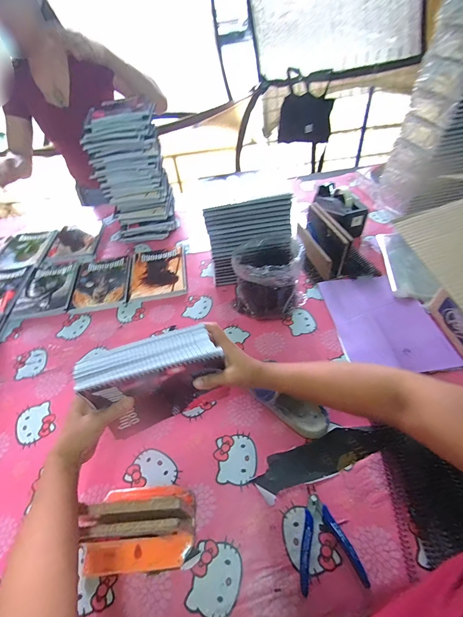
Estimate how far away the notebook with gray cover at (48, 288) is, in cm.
81.2
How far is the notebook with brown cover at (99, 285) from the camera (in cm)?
81.0
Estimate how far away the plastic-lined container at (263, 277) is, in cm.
66.7
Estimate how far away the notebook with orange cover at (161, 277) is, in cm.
82.0
